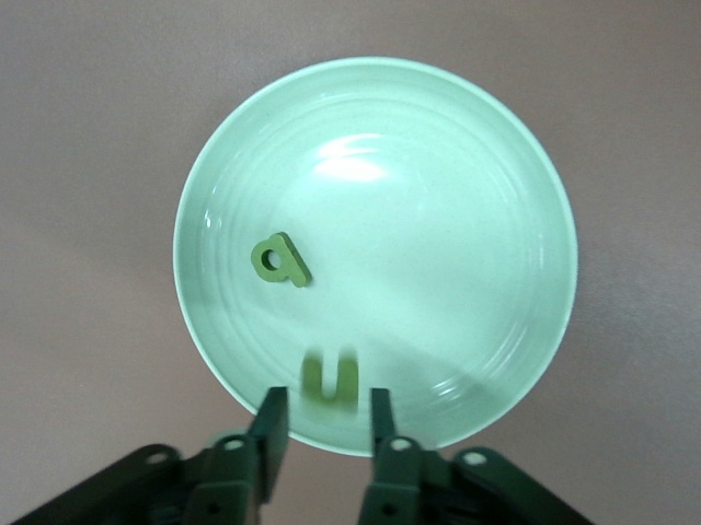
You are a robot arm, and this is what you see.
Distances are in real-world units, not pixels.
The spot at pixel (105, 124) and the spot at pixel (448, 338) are two hundred twenty-nine millimetres apart.
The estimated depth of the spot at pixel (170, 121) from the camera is two hundred thirty-seven millimetres.
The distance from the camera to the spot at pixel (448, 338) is two hundred thirty millimetres.
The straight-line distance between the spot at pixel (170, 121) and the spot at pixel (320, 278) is one hundred twenty-two millimetres.
